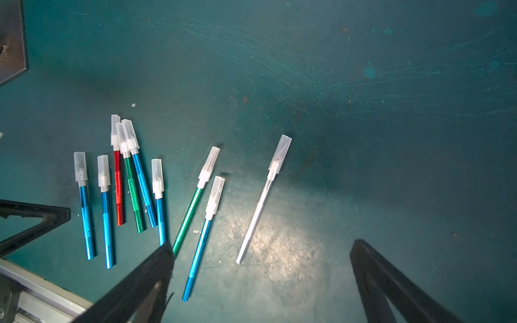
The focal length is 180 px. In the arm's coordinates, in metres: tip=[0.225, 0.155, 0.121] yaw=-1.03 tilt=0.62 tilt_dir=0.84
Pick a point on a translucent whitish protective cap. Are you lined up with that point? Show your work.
Translucent whitish protective cap: pixel (205, 174)
Spot straight below the gripper: (280, 213)
Offset right in the picture ≈ -0.090 m
Offset up in the picture ≈ 0.041 m
Picture right, in the arm's axes = (cos(yaw), sin(yaw)) = (cos(-1.03), sin(-1.03)) = (0.515, -0.857)
Picture up, in the arm's axes = (-sin(yaw), cos(yaw)) = (0.857, 0.515)
Move = offset right × picture right + offset up × picture up = -0.090 × (0.515, -0.857) + 0.041 × (0.857, 0.515) = (-0.011, 0.098) m
New position = tip + move = (0.225, 0.155) + (-0.011, 0.098) = (0.214, 0.253) m
Distance to move = √((-0.011)² + 0.098²) = 0.099 m
Lined up (within 0.02 m)? 0.099 ≥ 0.02, so no
